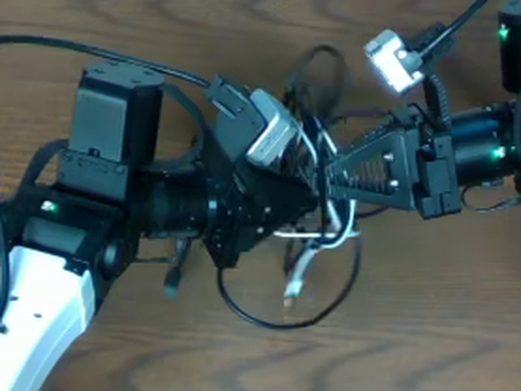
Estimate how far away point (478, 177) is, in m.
0.647
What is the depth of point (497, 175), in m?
0.649
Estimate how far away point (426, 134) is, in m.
0.647
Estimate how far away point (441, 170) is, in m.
0.647
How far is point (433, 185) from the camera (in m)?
0.633
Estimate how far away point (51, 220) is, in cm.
54.2
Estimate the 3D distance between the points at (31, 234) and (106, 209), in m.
0.050
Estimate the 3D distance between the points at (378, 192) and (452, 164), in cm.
6.5
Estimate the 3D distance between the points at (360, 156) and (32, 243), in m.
0.256
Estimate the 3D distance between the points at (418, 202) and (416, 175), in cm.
2.5
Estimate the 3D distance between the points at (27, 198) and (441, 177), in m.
0.300
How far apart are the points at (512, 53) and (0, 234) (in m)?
0.376
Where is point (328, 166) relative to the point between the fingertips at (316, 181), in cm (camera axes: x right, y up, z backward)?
0.8, 1.1, 0.8
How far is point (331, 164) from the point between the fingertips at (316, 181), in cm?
1.9
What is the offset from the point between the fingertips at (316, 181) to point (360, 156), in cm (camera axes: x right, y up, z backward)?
3.1, 1.7, 1.6
